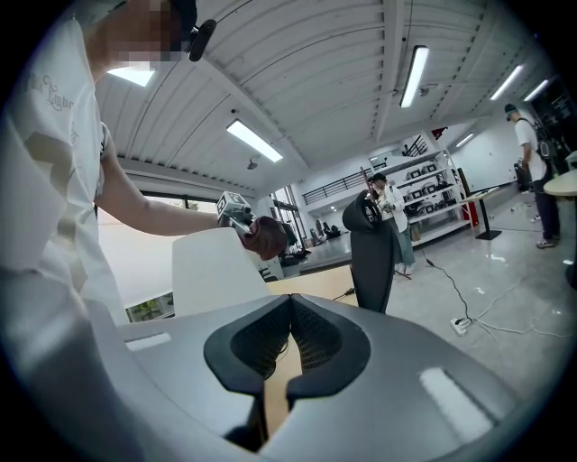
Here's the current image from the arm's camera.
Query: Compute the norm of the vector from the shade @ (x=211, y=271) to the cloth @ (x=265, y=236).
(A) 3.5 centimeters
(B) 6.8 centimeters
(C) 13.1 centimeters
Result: C
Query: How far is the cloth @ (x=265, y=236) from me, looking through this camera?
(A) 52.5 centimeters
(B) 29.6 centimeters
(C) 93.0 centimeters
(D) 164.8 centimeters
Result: B
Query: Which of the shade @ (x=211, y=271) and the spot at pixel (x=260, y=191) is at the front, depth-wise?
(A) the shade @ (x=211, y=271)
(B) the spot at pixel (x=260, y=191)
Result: A
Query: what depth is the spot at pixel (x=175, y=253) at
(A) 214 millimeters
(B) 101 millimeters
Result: A
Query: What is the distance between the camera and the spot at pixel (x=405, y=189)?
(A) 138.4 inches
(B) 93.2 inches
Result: B
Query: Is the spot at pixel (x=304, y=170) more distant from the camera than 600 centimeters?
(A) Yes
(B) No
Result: B
